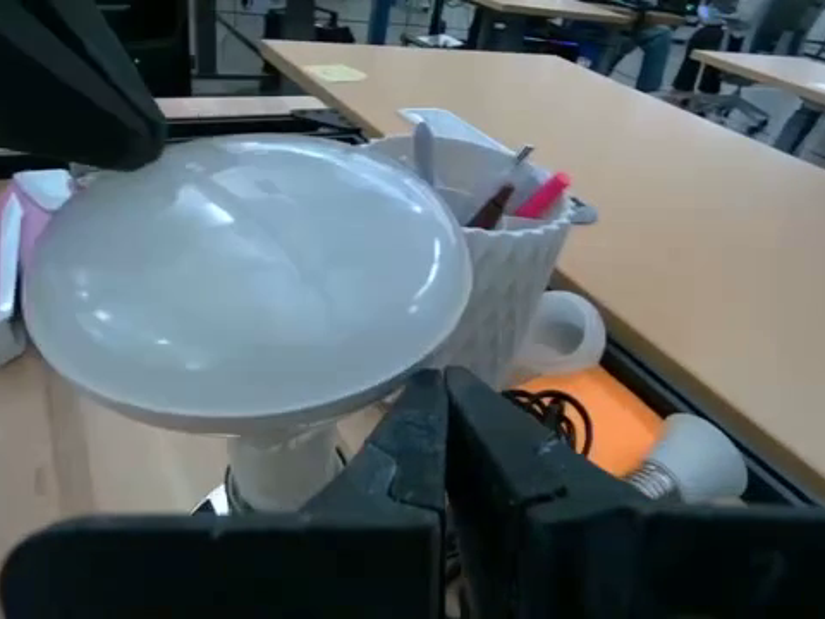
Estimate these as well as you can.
Q1. If the bulb were mistakenly moved to exactly where the dome is, would it shift to the left or right?
A1. left

Q2. If the camera photo were rotated 360 degrees, which side of the dome would the bulb appear on: right or left?
A2. right

Q3. Tearing strips off a print of this image starting at its bottom, which of the bulb or the dome is torn away first?
A3. the bulb

Q4. First claim: the bulb is closer to the camera than the dome. Second claim: the dome is closer to the camera than the bulb. Which should be accepted, the first claim or the second claim?
A4. the second claim

